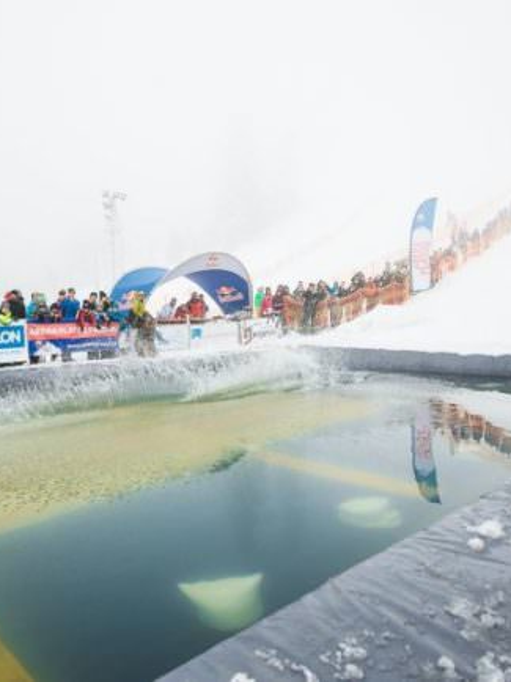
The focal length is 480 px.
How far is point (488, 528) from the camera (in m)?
1.823
